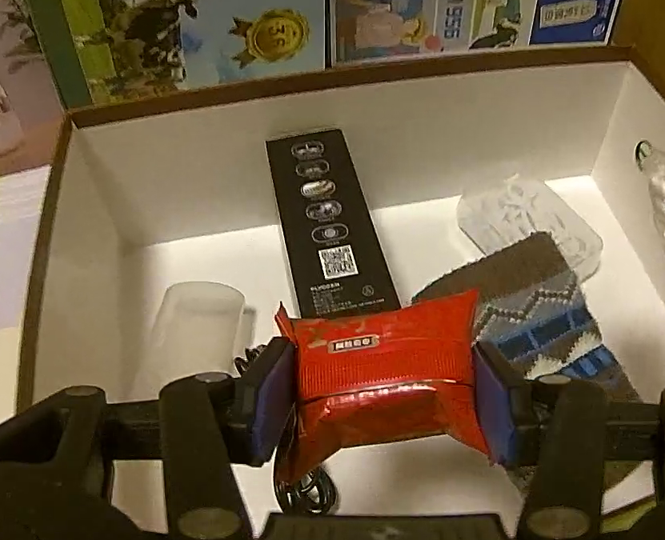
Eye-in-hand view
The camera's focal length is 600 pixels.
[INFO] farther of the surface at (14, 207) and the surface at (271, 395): The surface at (14, 207)
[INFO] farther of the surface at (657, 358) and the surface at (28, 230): The surface at (28, 230)
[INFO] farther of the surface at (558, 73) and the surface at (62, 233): The surface at (558, 73)
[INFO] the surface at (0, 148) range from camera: 0.408 m
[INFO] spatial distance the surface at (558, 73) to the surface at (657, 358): 0.185 m
